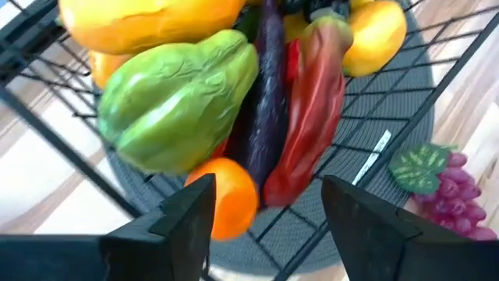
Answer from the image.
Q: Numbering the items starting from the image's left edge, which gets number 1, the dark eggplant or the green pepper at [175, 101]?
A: The green pepper
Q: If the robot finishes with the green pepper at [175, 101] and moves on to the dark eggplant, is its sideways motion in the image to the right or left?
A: Right
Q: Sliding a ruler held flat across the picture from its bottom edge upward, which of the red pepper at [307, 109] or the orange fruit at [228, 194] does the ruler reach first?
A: The orange fruit
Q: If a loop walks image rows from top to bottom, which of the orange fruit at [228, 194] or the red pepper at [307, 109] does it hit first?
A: The red pepper
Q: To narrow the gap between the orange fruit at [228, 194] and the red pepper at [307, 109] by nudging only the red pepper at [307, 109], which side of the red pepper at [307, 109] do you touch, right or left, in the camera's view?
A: Right
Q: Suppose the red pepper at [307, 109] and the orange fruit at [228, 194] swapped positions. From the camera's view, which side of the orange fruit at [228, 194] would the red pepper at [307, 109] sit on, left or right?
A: Left
